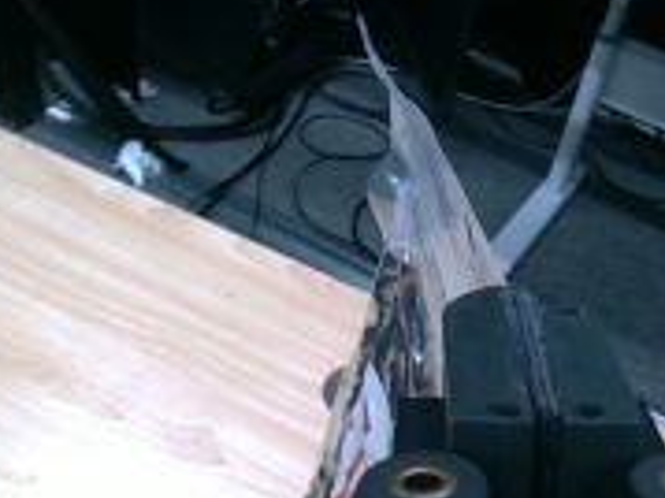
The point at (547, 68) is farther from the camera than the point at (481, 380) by 1.8m.
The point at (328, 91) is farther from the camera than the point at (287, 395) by 1.4m.
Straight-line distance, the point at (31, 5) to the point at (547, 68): 1.1m.
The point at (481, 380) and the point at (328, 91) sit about 1.9m from each other.
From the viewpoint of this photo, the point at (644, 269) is 1.6m away.
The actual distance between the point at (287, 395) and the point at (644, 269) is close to 1.2m.
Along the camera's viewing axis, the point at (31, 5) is 1.6m out.
